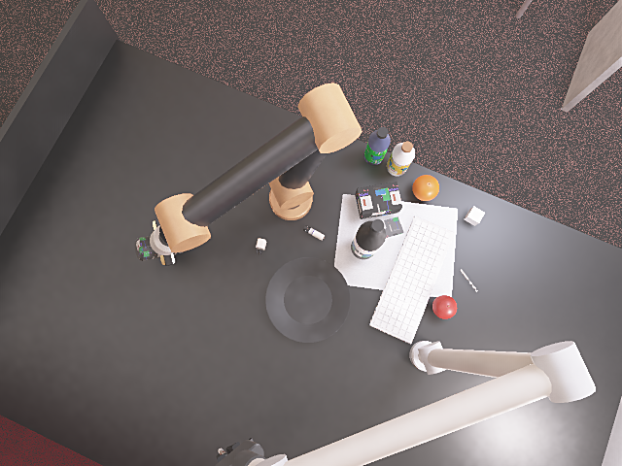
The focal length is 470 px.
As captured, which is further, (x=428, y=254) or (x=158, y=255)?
(x=428, y=254)

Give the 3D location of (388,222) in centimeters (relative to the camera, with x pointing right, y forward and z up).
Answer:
(23.5, 142.8, 3.1)

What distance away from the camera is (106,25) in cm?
147.9

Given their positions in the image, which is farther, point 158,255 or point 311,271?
point 311,271

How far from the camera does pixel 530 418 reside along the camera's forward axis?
1.319 meters

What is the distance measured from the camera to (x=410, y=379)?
1338 millimetres

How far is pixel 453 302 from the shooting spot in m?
1.324

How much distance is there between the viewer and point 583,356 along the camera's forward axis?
135.4 centimetres

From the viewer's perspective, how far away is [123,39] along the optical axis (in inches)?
89.18

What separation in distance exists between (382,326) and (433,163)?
1053 millimetres

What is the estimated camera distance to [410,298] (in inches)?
53.76

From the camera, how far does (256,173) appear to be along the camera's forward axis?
101.4 centimetres

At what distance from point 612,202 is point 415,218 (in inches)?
49.54

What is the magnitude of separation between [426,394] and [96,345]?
37.56 inches

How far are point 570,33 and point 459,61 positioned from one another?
572 millimetres

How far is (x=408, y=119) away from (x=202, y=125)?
1077 mm

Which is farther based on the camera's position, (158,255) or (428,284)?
(428,284)

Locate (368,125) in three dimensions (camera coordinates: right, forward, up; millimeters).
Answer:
(269, 2182, 499)

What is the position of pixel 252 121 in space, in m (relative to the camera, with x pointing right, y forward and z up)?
(-0.188, 1.496, 0.355)

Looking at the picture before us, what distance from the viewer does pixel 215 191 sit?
1045 mm

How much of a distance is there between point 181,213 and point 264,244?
0.357 m
